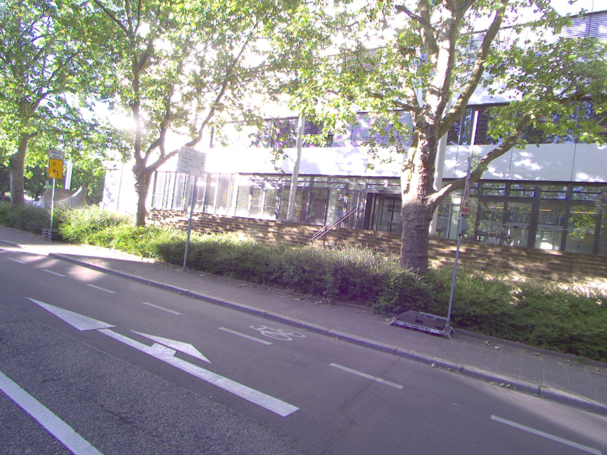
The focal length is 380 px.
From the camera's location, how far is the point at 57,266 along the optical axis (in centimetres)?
1014

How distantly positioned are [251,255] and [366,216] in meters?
13.1

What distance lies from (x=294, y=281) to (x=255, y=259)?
1.97 m

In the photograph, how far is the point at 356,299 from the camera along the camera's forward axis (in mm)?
8879

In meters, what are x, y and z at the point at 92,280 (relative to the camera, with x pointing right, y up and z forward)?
(-4.91, -1.19, 8.70)

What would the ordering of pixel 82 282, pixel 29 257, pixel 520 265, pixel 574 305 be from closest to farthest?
pixel 574 305, pixel 82 282, pixel 29 257, pixel 520 265

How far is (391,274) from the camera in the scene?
861cm

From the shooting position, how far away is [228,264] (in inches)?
421

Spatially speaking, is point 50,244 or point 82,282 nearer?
point 82,282

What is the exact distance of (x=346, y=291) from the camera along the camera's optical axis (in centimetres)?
916

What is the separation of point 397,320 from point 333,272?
1.83 meters

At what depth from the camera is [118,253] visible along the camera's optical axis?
43.5 feet

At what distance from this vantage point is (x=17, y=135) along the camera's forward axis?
18113 millimetres

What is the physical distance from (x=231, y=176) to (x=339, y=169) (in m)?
14.2

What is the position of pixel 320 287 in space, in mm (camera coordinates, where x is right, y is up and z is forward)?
(404, -1394, 9147)

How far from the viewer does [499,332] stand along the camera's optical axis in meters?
7.20

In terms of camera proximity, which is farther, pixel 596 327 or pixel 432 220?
pixel 432 220

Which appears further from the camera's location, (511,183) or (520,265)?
(511,183)

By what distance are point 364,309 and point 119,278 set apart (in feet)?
20.6

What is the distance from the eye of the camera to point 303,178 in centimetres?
3052

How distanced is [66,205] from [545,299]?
1909cm

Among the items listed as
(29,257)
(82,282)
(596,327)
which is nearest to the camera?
(596,327)

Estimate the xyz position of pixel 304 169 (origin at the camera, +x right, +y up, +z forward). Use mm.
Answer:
(37, 3639, 24798)
